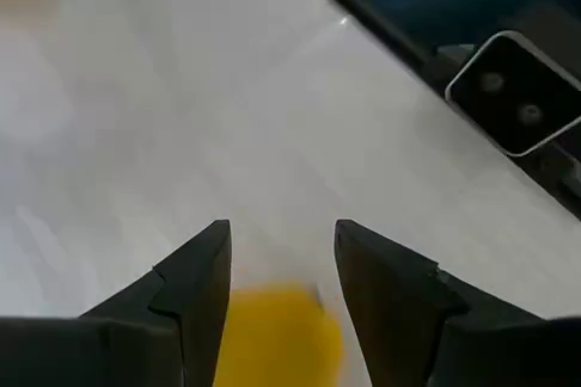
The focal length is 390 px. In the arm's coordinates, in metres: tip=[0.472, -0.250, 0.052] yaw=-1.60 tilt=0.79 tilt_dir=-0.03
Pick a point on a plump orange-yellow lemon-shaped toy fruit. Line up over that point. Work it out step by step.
Plump orange-yellow lemon-shaped toy fruit: at (281, 350)
Where the gripper would land: (278, 274)
Error right in the image ≈ 0.000 m
Error up in the image ≈ -0.027 m
Image right, in the arm's axes = (cos(yaw), sin(yaw)) = (cos(-1.60), sin(-1.60)) = (-0.029, -1.000)
Image up, in the arm's axes = (-sin(yaw), cos(yaw)) = (1.000, -0.029)
Move = error right * image right + error up * image up = 0.000 * (-0.029, -1.000) + (-0.027) * (1.000, -0.029) = (-0.027, 0.001) m
Target = tip + move = (0.472, -0.250) + (-0.027, 0.001) = (0.445, -0.249) m
Length of the move = sqrt((-0.027)^2 + 0.001^2) = 0.027 m
Lined up already (within 0.02 m)? 0.027 >= 0.02, so no
